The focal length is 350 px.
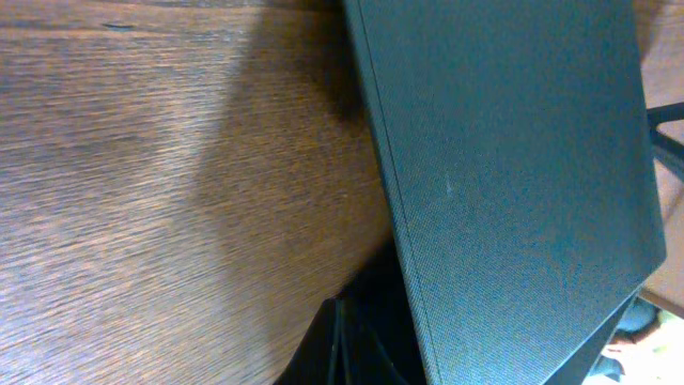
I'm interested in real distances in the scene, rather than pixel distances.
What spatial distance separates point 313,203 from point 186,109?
61 millimetres

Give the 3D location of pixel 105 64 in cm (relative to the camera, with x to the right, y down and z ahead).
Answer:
(-5.8, -3.1, 8.4)

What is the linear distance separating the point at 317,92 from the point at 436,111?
0.135 feet

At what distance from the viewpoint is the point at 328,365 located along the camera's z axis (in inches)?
2.37

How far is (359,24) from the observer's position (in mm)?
97

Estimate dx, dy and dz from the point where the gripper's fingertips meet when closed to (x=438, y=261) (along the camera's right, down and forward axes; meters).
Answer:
(0.032, -0.012, 0.017)

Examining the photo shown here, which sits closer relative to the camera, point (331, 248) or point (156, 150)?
point (156, 150)

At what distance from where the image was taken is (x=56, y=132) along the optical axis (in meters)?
0.084

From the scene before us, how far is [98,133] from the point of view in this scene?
8.9 centimetres

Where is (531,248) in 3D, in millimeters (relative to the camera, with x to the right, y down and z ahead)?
(77, 22, 140)

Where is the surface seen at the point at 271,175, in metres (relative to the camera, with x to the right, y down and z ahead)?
(-0.025, -0.006, 0.124)

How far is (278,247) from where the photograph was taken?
0.140 m

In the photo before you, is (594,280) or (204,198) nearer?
(204,198)

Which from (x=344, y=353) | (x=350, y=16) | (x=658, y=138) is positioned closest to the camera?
(x=344, y=353)

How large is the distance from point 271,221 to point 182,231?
3.2 centimetres

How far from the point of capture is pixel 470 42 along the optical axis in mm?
122

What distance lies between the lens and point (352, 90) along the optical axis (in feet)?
0.425

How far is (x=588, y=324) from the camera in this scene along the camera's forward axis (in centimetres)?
16.3

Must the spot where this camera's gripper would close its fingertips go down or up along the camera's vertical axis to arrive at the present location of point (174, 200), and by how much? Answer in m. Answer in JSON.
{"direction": "up", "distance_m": 0.032}

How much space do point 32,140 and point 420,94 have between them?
0.103m

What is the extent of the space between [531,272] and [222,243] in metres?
0.121

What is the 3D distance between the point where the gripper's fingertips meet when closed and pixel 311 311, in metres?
0.078

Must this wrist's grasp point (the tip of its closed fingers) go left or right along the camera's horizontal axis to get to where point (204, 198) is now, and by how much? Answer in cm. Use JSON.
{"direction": "left", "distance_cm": 4.4}

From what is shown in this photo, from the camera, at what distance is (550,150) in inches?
5.89

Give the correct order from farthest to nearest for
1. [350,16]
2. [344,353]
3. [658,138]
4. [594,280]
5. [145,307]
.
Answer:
[658,138]
[594,280]
[145,307]
[350,16]
[344,353]
